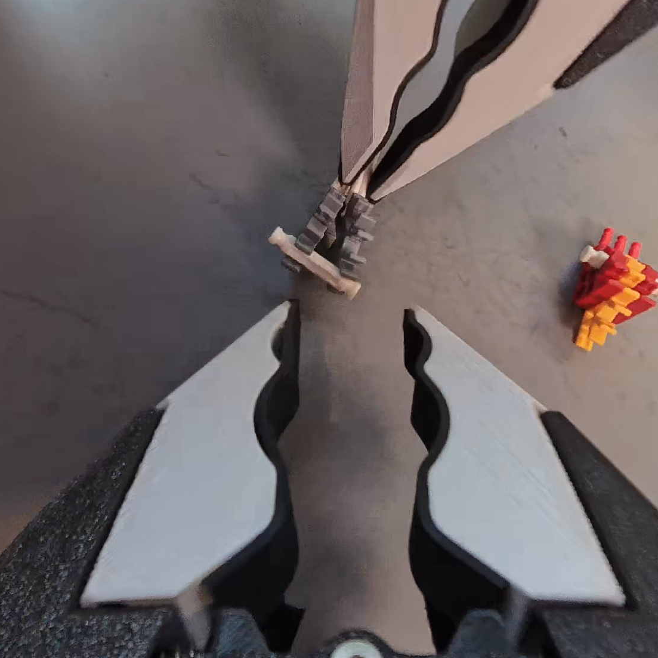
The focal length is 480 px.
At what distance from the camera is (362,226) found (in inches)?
6.50

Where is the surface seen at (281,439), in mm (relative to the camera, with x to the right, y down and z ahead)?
(-15, 38, 159)

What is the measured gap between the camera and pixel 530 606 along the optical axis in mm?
58

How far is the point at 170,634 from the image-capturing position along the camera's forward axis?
0.06 metres

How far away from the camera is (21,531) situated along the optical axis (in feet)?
0.47

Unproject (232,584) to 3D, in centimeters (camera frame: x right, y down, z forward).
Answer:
(-1.3, 3.5, 6.4)

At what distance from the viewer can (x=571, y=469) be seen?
0.08 metres

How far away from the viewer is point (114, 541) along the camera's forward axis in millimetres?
69

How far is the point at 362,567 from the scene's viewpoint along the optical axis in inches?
5.79

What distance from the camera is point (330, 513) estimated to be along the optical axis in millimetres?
152

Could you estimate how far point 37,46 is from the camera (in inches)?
7.95

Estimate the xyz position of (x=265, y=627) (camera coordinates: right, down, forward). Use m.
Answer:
(-0.019, 0.091, 0.139)

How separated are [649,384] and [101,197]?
216mm
